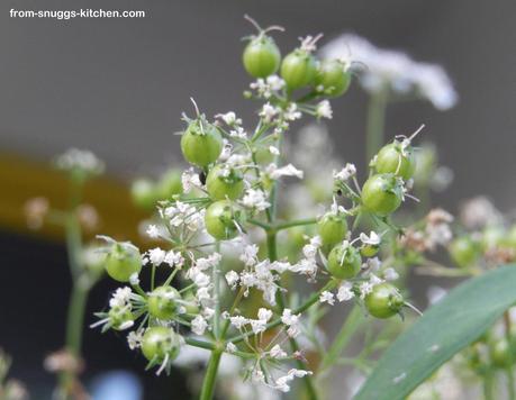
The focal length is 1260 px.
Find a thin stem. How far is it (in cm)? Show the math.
Pixel: (295, 310)
Edges: (228, 342), (336, 284)
Span in the image = sqrt((336 - 228)**2 + (342 - 284)**2) = 123 px
Real span ~ 1.3 cm
Distance = focal length * real span / span in the image = 1260 * 1.3 / 123 = 13.3 cm
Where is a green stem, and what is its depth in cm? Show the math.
Pixel: (75, 285)
Edges: (66, 396), (75, 180)
Span in the image = sqrt((75 - 66)**2 + (396 - 180)**2) = 216 px
Real span ~ 3.5 cm
Distance = focal length * real span / span in the image = 1260 * 3.5 / 216 = 20.4 cm
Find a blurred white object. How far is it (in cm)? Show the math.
Pixel: (394, 71)
Edges: (327, 44), (456, 97)
Span in the image = sqrt((456 - 327)**2 + (97 - 44)**2) = 139 px
Real span ~ 2.5 cm
Distance = focal length * real span / span in the image = 1260 * 2.5 / 139 = 22.7 cm
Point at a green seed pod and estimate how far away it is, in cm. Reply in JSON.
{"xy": [201, 143], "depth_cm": 13.6}
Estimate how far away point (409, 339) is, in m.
0.15
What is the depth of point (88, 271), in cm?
20.8
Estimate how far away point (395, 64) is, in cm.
22.8
